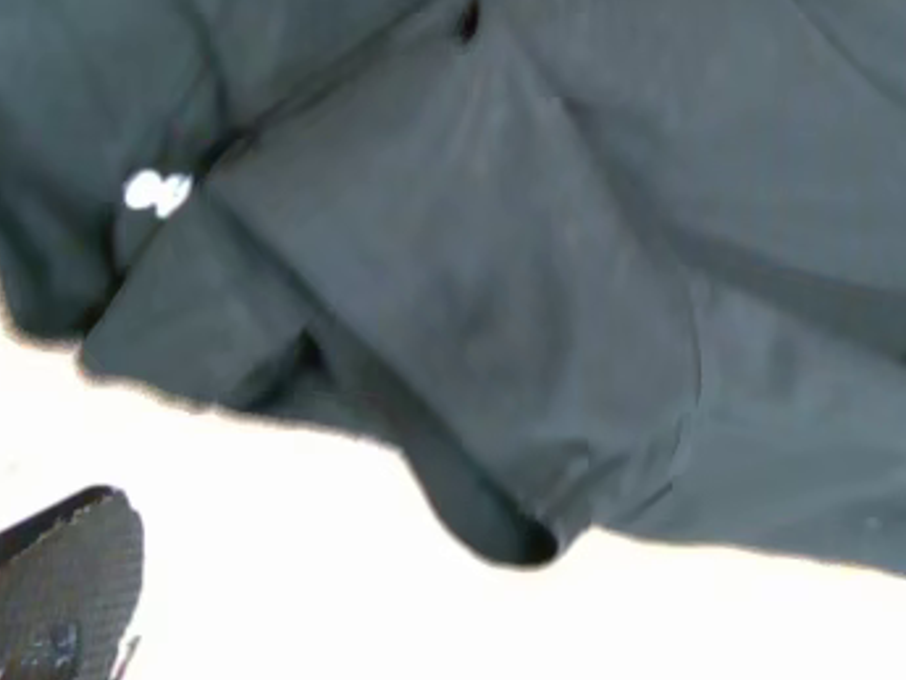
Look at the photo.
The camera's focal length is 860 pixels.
Measured against the claw, the black cloth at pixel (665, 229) lies right.
The fingertips would draw even with the black cloth after a forward move of 18.1 cm.
